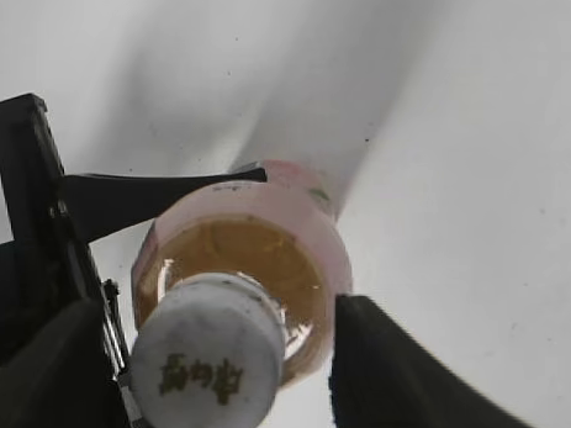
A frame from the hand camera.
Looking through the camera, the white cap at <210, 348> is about 12 cm away.
